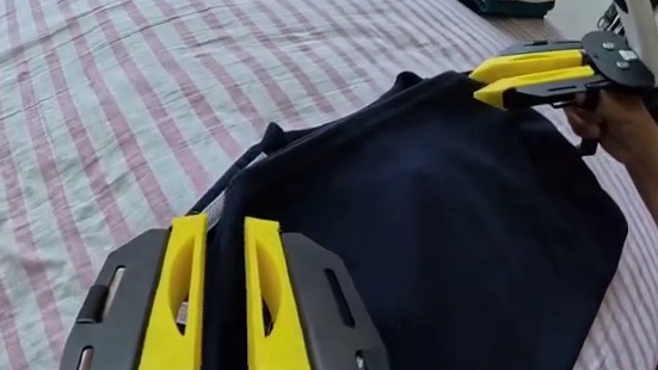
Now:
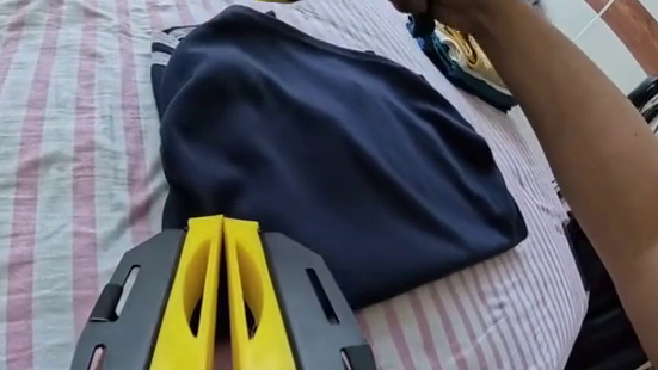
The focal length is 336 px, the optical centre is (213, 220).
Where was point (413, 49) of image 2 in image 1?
out of view
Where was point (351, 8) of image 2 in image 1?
out of view
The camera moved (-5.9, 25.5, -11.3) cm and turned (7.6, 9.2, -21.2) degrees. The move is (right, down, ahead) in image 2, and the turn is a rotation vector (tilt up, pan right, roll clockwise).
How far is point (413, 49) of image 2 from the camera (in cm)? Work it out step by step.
In image 1: out of view, so can't triangulate
Depth ≈ 77.5 cm
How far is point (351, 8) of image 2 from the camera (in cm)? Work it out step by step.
In image 1: out of view, so can't triangulate
Depth ≈ 71.1 cm
